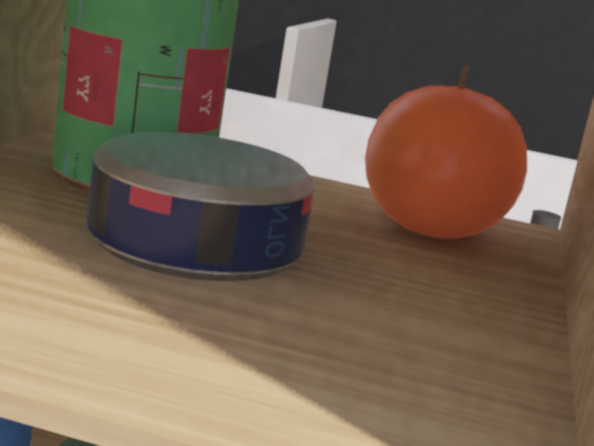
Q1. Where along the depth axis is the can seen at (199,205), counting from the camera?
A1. 0.322m.

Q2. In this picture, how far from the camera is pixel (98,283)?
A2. 0.316m.

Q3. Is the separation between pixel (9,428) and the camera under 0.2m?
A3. No.

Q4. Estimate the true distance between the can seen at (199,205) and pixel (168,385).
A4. 0.082m.

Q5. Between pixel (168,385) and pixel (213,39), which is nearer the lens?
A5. Pixel (168,385).

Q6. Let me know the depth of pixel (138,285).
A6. 0.320m.

